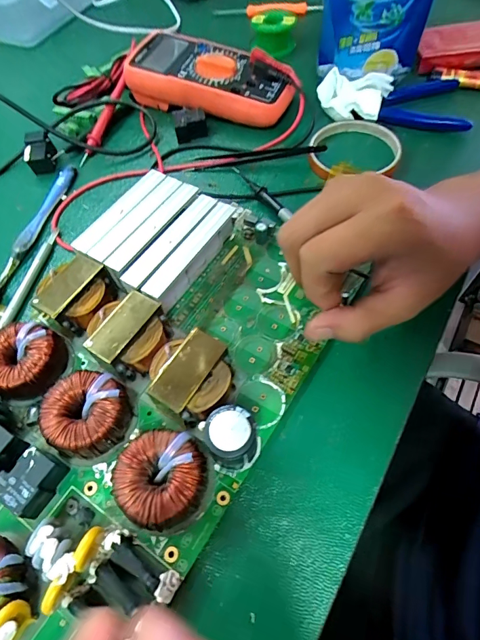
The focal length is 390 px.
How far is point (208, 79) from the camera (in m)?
0.384
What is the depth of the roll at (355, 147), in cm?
36.7
